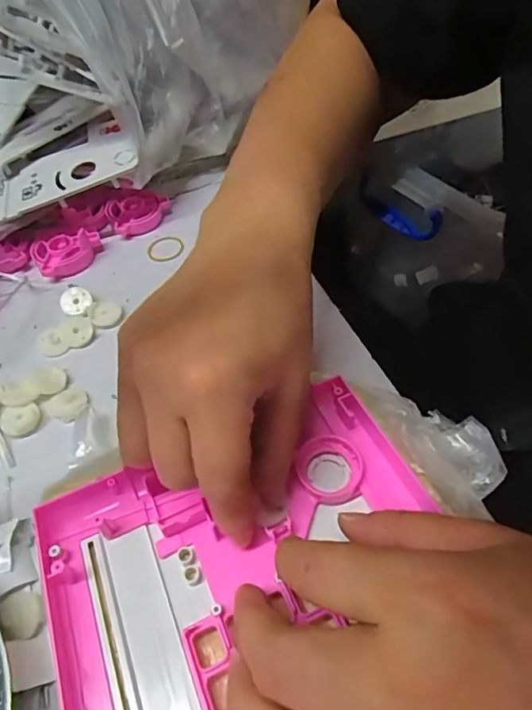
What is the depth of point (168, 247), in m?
0.405
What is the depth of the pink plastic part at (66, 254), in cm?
40.0
